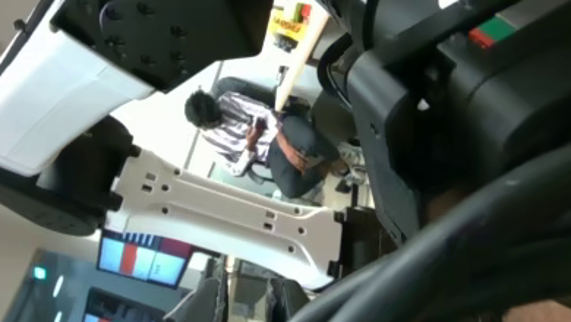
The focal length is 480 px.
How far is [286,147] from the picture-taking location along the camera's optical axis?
8.609ft

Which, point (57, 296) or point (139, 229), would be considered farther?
point (57, 296)

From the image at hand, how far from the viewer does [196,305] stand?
79 mm

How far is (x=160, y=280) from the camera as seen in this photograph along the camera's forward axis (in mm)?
1972

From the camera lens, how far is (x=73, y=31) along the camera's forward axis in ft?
0.58

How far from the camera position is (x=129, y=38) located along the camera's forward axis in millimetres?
169

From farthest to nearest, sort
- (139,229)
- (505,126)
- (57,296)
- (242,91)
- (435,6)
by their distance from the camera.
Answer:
1. (57,296)
2. (242,91)
3. (139,229)
4. (435,6)
5. (505,126)

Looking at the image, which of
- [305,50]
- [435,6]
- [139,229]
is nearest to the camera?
[435,6]

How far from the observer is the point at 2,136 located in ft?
0.91

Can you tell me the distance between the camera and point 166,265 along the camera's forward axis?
192.4 centimetres

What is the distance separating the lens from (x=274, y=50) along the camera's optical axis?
2560mm

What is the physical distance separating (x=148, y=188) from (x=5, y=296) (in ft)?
13.05

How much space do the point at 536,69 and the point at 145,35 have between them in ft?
0.44

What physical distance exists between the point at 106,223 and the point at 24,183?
2.75 inches

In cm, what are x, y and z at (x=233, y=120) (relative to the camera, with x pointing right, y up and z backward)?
(-31.5, 24.3, -282.0)

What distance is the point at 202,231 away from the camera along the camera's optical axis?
14.99 inches

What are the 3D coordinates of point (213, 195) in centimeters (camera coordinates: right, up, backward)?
(-6.0, -2.8, -38.7)

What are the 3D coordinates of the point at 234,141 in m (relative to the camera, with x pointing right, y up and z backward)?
(-0.308, 0.122, -2.844)

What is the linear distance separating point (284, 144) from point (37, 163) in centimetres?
233.6

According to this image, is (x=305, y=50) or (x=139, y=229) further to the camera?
(x=305, y=50)

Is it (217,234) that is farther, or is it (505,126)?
(217,234)

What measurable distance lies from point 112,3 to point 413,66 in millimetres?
116

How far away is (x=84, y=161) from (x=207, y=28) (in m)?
0.24
